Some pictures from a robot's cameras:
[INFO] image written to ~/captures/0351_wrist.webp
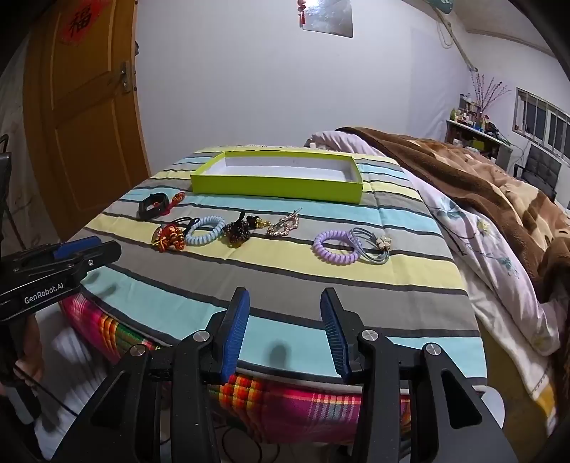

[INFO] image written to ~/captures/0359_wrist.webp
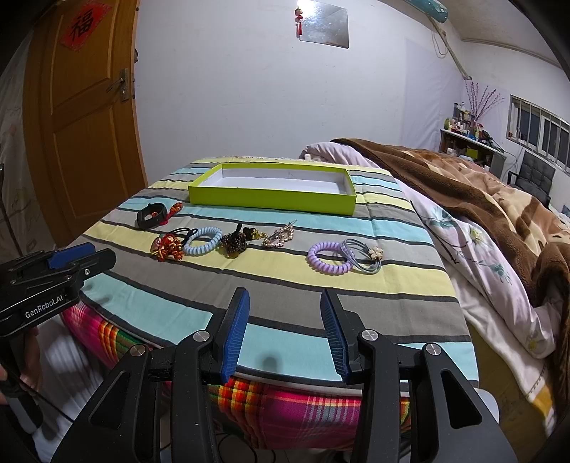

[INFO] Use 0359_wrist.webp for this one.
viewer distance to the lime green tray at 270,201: 333 mm
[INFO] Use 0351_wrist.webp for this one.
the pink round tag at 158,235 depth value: 242 mm
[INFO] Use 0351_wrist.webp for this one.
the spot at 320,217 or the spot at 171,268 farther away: the spot at 320,217
